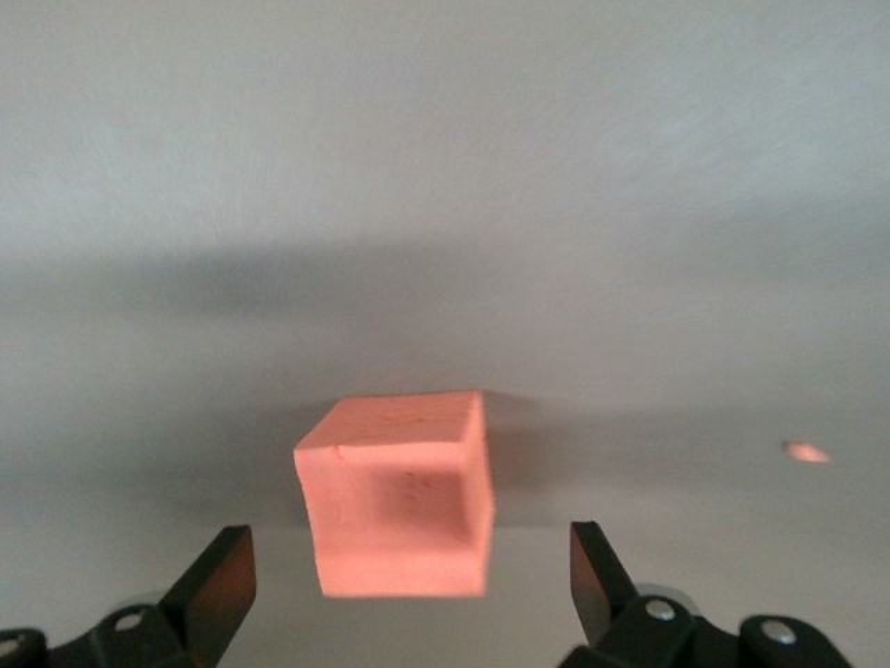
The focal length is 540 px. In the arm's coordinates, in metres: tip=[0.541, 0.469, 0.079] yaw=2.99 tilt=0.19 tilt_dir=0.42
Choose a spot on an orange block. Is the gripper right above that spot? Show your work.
Orange block: pixel (397, 493)
Going straight down, the gripper lands at: (421, 510)
Gap right in the picture ≈ -0.008 m
Gap up in the picture ≈ 0.006 m
Picture right, in the arm's axes = (cos(yaw), sin(yaw)) = (cos(2.99), sin(2.99)) = (-0.989, 0.151)
Picture up, in the arm's axes = (-sin(yaw), cos(yaw)) = (-0.151, -0.989)
Move = gap right × picture right + gap up × picture up = -0.008 × (-0.989, 0.151) + 0.006 × (-0.151, -0.989) = (0.007, -0.007) m
New position = tip + move = (0.541, 0.469) + (0.007, -0.007) = (0.548, 0.462) m
Distance to move = √(0.007² + (-0.007)²) = 0.010 m
Lined up (within 0.02 m)? 0.010 < 0.02, so yes
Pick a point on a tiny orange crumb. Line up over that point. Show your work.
Tiny orange crumb: pixel (807, 452)
Going straight down, the gripper lands at: (421, 510)
Gap right in the picture ≈ 0.149 m
Gap up in the picture ≈ -0.004 m
Picture right, in the arm's axes = (cos(yaw), sin(yaw)) = (cos(2.99), sin(2.99)) = (-0.989, 0.151)
Picture up, in the arm's axes = (-sin(yaw), cos(yaw)) = (-0.151, -0.989)
Move = gap right × picture right + gap up × picture up = 0.149 × (-0.989, 0.151) + (-0.004) × (-0.151, -0.989) = (-0.147, 0.026) m
New position = tip + move = (0.541, 0.469) + (-0.147, 0.026) = (0.394, 0.495) m
Distance to move = √((-0.147)² + 0.026²) = 0.149 m
Lined up before moving (within 0.02 m)? 0.149 ≥ 0.02, so no
